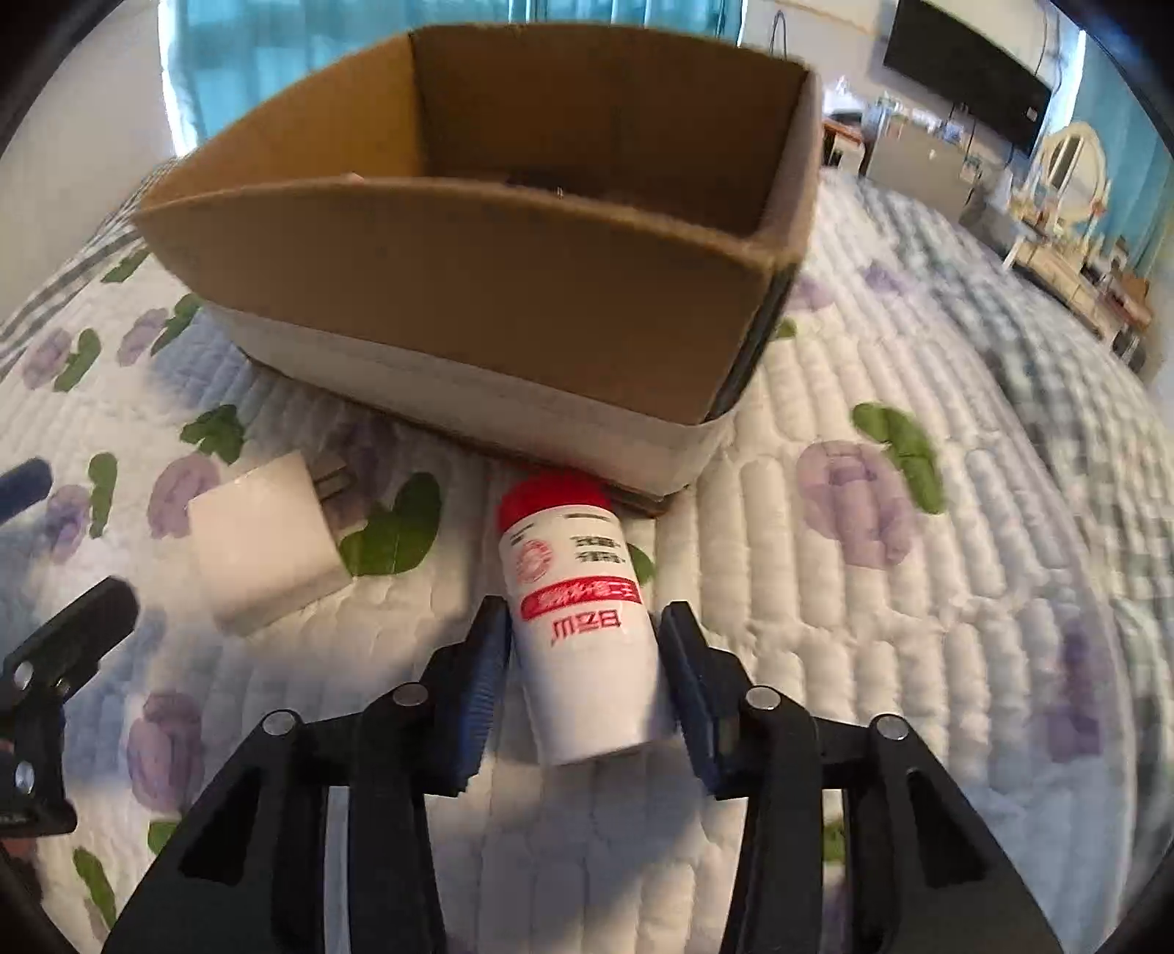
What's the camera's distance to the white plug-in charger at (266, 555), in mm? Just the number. 115
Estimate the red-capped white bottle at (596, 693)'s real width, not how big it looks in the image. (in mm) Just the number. 32
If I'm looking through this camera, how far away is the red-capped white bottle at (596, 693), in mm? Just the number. 92
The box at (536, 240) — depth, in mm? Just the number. 58
